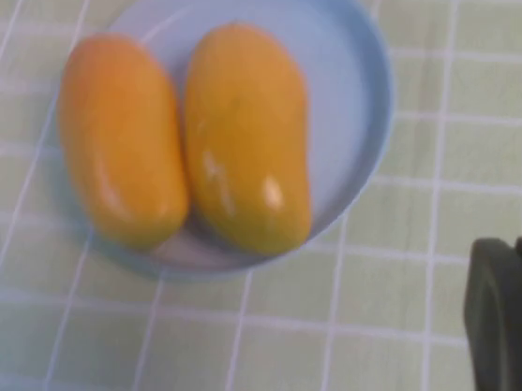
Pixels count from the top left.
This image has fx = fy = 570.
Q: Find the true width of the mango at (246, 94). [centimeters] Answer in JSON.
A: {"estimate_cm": 6.6}
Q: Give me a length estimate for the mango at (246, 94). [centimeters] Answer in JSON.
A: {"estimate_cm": 12.7}
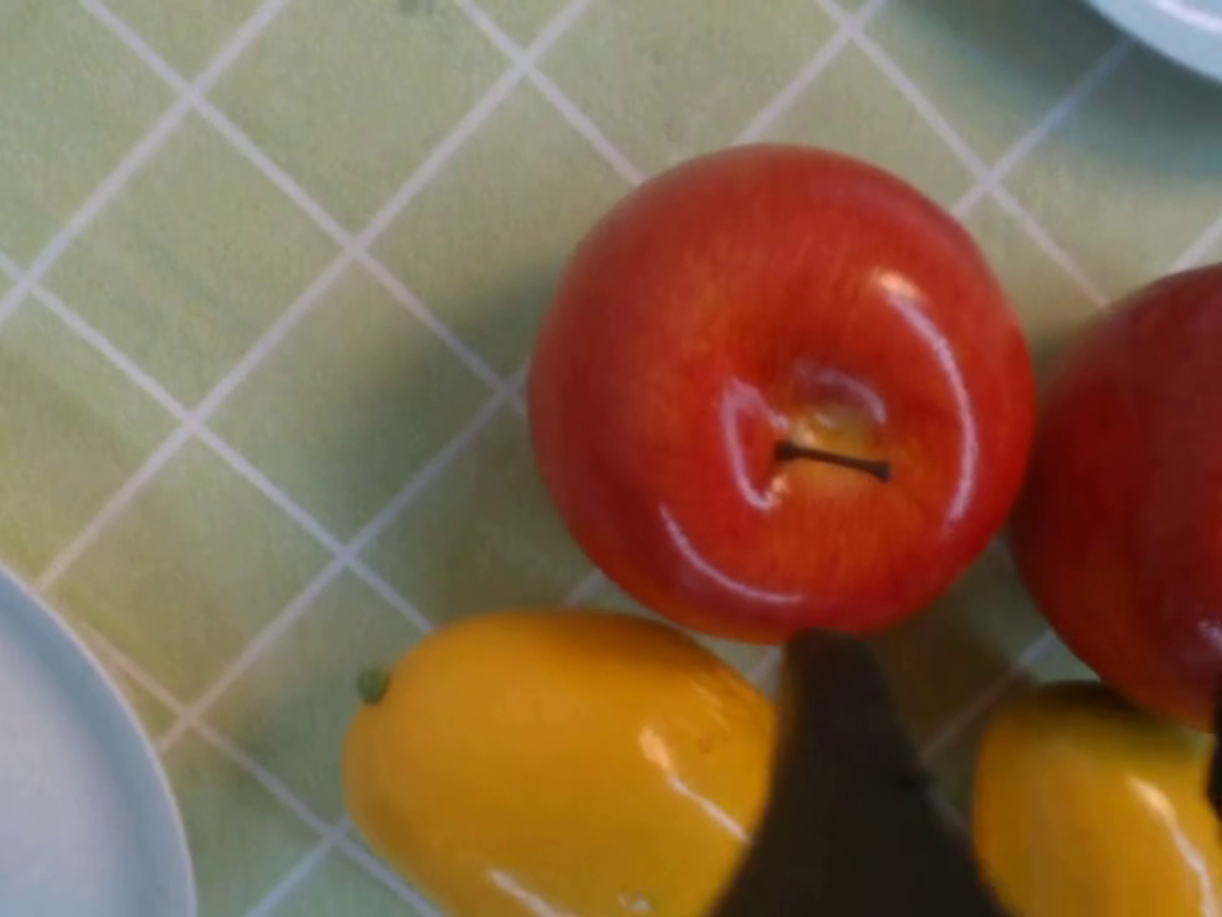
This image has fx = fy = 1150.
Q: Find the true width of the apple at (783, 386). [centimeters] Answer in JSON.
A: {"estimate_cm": 7.6}
